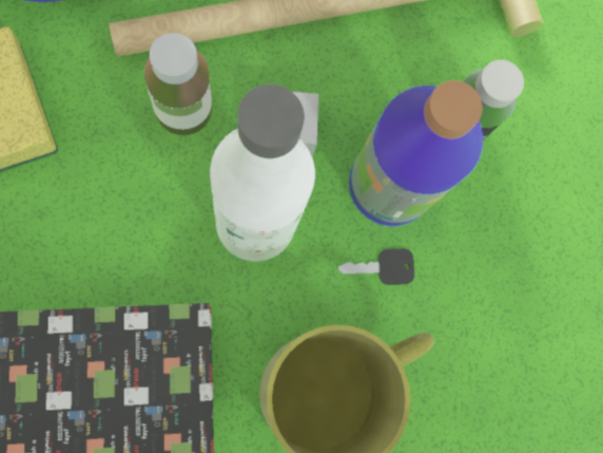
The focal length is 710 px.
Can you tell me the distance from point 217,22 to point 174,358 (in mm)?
255

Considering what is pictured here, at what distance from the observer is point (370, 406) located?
1.697ft

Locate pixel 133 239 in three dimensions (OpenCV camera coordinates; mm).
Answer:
(-125, 9, 533)

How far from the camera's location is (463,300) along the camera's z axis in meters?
0.55

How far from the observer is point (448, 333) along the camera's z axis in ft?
1.77

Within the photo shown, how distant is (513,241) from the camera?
0.56 m

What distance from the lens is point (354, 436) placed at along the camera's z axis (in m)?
0.51

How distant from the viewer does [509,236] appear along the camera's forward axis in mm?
561

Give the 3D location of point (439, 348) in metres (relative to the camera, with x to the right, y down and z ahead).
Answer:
(0.105, 0.093, 0.538)

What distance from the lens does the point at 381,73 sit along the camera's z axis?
1.900ft

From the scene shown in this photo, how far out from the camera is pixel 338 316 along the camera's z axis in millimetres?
536

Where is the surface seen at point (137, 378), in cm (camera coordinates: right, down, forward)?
(-11.1, 10.3, 48.5)

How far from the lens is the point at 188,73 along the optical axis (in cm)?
46.4
